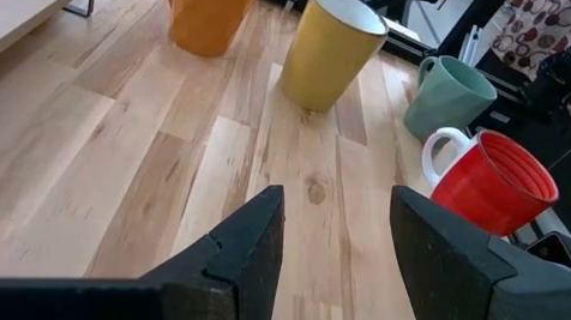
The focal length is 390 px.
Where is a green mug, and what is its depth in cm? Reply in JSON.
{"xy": [457, 92], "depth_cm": 47.7}
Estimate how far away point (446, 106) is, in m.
0.493
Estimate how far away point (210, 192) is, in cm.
31.7
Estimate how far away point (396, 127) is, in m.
0.533
